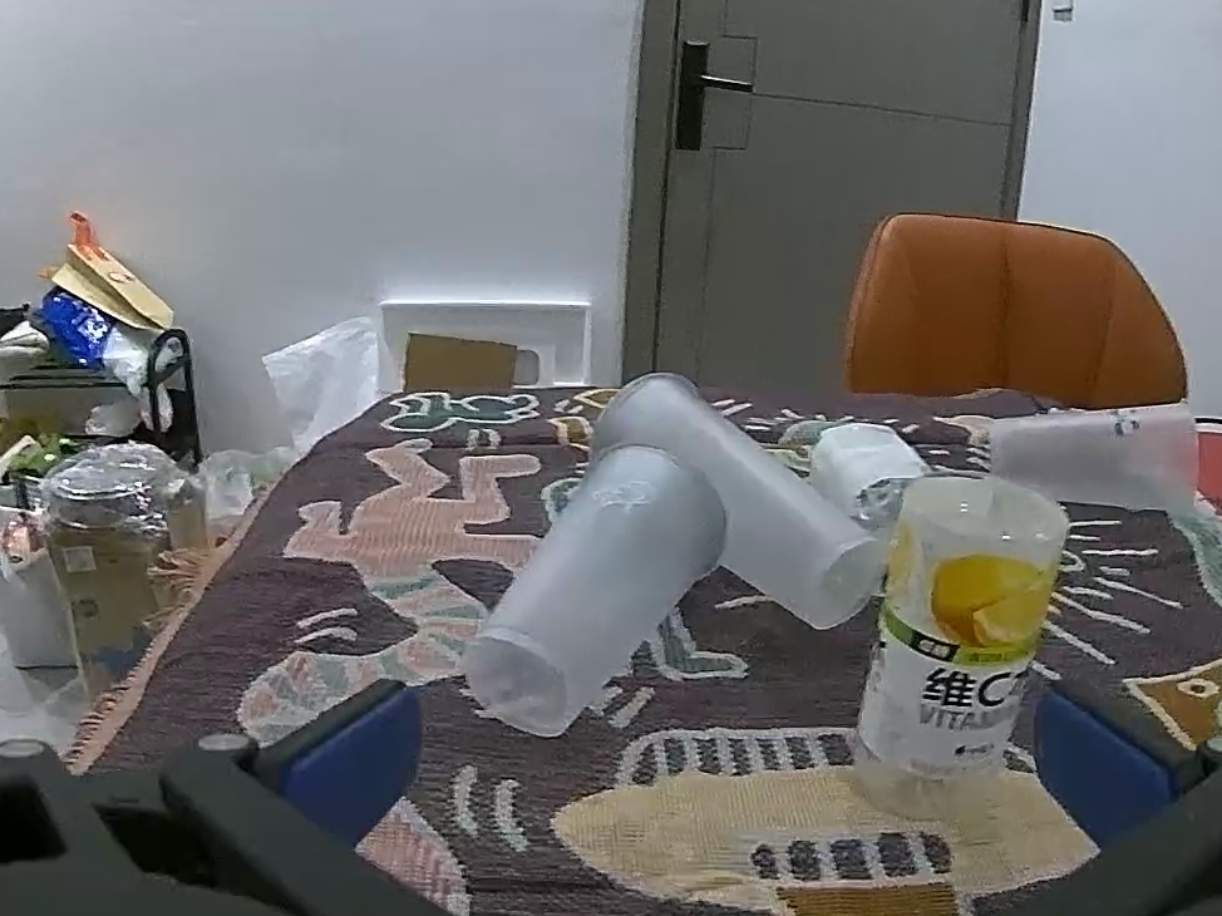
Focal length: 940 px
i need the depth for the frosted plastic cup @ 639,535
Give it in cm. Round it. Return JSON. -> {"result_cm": 43}
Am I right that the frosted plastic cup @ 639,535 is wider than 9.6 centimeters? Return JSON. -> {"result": false}
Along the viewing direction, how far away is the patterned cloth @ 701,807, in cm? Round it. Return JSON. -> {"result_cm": 35}
